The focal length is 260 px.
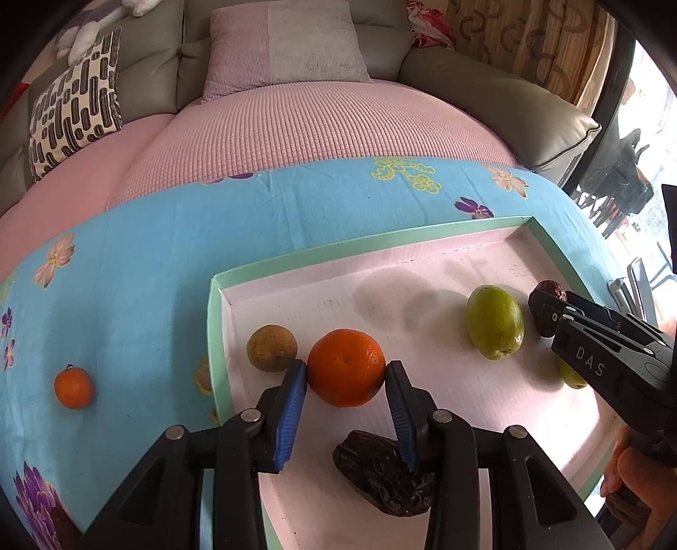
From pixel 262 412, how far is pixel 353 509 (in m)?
0.081

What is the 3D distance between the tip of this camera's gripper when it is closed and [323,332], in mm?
30

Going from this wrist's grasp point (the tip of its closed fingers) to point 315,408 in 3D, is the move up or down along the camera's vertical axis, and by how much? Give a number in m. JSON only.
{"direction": "down", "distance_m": 0.025}

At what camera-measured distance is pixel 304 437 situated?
4.79 inches

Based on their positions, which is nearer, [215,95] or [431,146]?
[431,146]

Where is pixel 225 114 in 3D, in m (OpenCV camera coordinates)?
(-0.201, -0.314, 0.328)

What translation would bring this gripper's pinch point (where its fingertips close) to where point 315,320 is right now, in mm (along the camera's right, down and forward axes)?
(-16, -21, 27)

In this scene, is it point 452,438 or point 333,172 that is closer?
point 452,438

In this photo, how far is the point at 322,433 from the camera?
124 millimetres

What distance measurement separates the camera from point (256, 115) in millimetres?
318

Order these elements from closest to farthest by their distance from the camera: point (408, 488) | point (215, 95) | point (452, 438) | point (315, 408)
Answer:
point (452, 438) → point (408, 488) → point (315, 408) → point (215, 95)

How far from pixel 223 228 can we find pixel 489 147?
460mm

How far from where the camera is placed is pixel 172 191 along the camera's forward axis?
21.7 cm

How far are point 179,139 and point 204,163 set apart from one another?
0.391 ft

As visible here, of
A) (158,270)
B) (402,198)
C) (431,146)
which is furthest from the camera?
(431,146)

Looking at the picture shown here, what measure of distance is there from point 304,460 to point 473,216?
0.252 m

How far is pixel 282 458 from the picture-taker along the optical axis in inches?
2.66

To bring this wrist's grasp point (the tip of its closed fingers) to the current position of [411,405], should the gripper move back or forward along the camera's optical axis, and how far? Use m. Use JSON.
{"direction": "back", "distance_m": 0.049}

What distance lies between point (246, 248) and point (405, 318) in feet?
0.414

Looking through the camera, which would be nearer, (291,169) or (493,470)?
(493,470)

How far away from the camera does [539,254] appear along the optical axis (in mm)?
206

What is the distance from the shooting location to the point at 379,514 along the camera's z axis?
101 mm

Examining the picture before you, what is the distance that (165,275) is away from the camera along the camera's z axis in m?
0.166

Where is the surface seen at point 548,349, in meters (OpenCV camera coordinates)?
(0.163, 0.041, 0.157)

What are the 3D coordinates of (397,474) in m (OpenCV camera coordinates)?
(0.023, 0.074, 0.090)

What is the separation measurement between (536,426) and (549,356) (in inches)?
2.31

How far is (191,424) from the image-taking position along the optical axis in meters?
0.119
